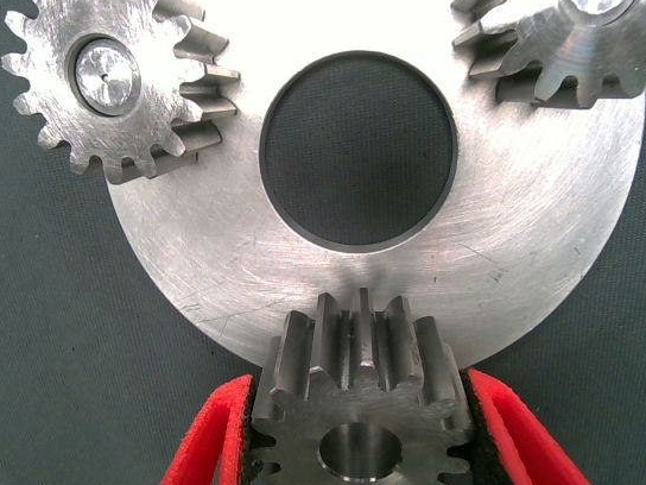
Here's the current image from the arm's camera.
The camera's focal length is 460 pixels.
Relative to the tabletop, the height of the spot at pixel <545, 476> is 6.7 cm.
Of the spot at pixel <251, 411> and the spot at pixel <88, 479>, the spot at pixel <88, 479> is lower.
